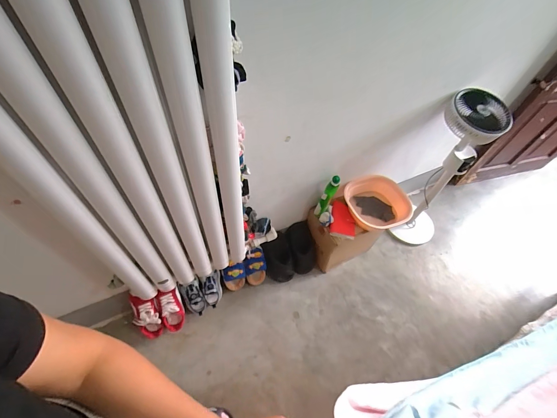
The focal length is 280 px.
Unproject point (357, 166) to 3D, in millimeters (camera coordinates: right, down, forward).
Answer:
(351, -187, 1233)

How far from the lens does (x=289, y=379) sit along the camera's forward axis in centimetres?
119.5

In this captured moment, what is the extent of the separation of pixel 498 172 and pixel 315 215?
168.2cm

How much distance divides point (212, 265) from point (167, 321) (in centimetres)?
34.0

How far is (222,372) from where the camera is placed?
1164 millimetres

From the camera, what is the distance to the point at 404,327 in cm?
133.6

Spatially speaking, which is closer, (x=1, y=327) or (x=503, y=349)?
(x=1, y=327)

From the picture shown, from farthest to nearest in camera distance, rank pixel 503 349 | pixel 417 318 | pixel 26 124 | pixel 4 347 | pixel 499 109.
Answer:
pixel 417 318, pixel 499 109, pixel 503 349, pixel 26 124, pixel 4 347

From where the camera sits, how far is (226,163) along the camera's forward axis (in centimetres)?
73.7

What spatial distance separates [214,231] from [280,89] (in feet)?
1.70

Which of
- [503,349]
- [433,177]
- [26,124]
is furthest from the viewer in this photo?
[433,177]

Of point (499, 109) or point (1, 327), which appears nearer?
point (1, 327)

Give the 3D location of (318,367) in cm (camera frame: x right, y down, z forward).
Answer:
(17.7, 69.5, 122.9)

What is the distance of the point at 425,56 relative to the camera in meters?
0.88

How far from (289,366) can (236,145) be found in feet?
3.30

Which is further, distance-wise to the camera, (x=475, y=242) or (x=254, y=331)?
(x=475, y=242)

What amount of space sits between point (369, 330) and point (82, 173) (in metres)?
1.28

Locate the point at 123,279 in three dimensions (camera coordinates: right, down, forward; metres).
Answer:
(-0.476, 0.216, 0.859)

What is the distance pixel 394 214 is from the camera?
1.28m

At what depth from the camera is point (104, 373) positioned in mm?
302

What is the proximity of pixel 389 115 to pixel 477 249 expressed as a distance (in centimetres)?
120.3

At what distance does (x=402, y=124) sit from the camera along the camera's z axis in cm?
113.2

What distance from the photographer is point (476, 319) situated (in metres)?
1.38
